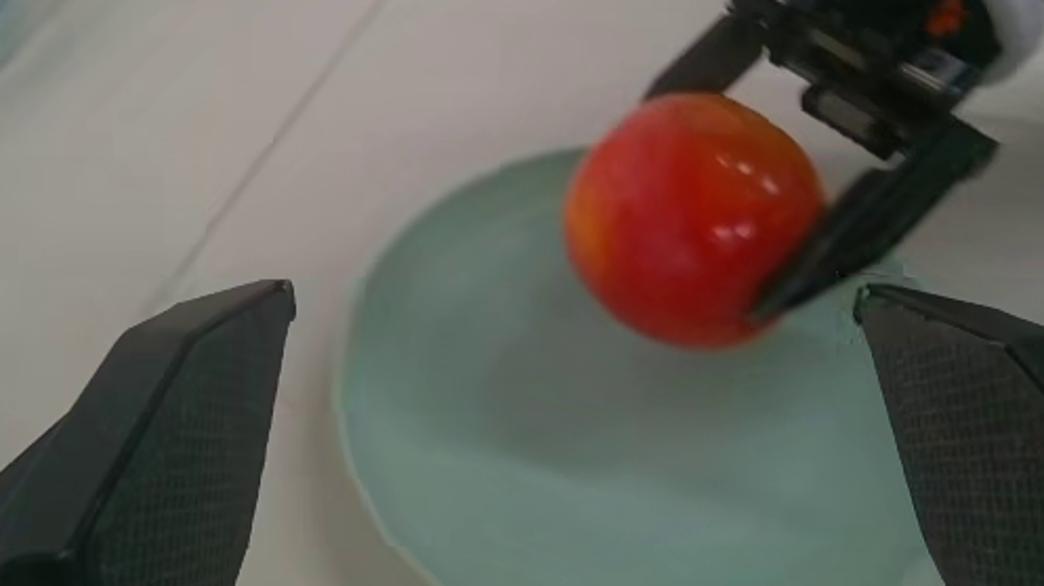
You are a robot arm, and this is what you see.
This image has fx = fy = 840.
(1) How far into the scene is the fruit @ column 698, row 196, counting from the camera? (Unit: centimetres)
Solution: 21.1 cm
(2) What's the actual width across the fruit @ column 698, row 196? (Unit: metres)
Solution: 0.059 m
